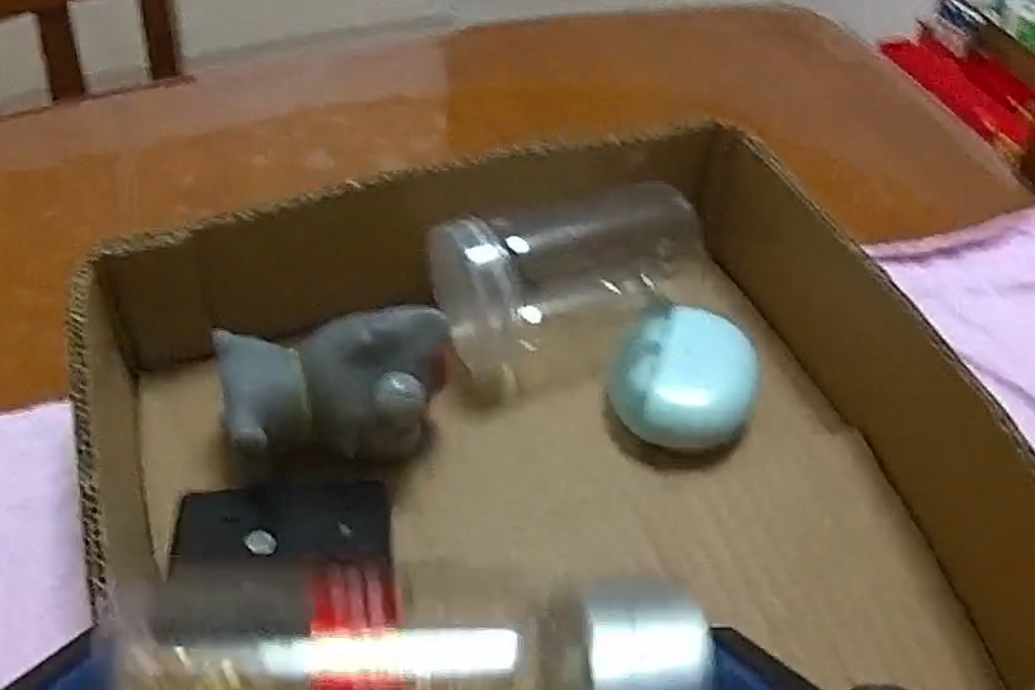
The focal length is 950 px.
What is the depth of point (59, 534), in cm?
30.7
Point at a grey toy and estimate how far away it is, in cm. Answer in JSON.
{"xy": [325, 386], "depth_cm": 27.8}
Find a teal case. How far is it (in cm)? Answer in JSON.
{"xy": [687, 386], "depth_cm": 30.0}
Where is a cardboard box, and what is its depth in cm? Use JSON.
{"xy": [935, 374], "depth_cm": 25.8}
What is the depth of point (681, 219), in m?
0.318
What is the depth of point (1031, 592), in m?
0.227
